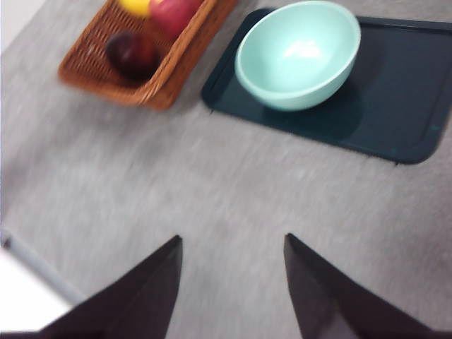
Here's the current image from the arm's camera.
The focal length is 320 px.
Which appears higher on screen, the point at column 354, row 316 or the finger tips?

The finger tips are higher in the photo.

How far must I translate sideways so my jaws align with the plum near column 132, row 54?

Estimate: 0.128 metres to the left.

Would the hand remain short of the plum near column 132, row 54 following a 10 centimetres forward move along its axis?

yes

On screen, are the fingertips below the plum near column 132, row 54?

Yes.

